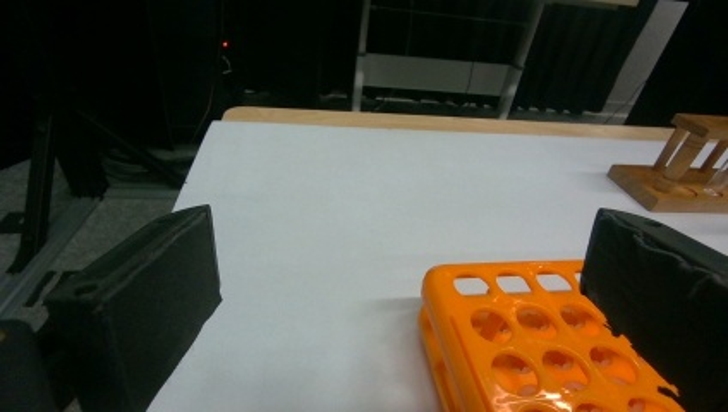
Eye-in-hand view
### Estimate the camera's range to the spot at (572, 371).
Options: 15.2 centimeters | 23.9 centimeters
15.2 centimeters

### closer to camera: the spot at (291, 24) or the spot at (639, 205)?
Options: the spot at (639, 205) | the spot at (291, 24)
the spot at (639, 205)

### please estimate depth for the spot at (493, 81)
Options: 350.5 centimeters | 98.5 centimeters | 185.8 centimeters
185.8 centimeters

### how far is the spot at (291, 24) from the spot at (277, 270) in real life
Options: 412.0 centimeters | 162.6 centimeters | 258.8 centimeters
162.6 centimeters

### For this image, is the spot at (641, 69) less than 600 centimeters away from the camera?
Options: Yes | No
Yes

